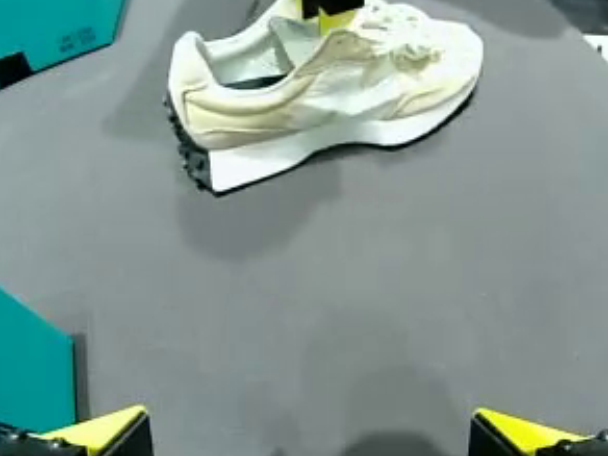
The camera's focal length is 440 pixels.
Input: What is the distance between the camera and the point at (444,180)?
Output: about 34.5 centimetres
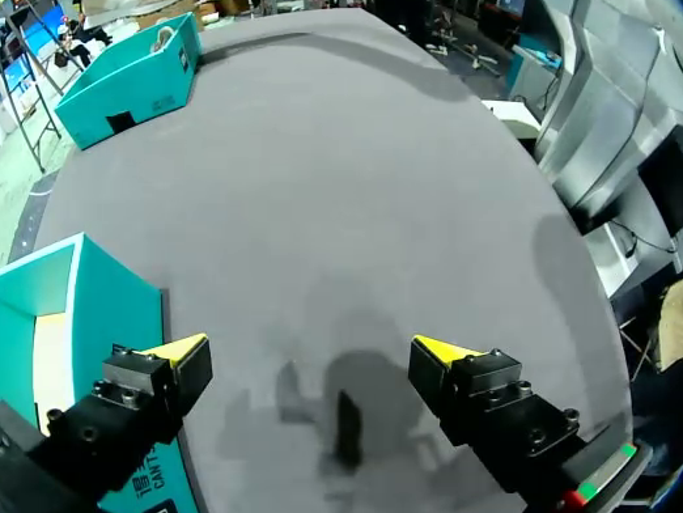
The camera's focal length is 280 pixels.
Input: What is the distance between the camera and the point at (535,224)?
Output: about 33.7 centimetres
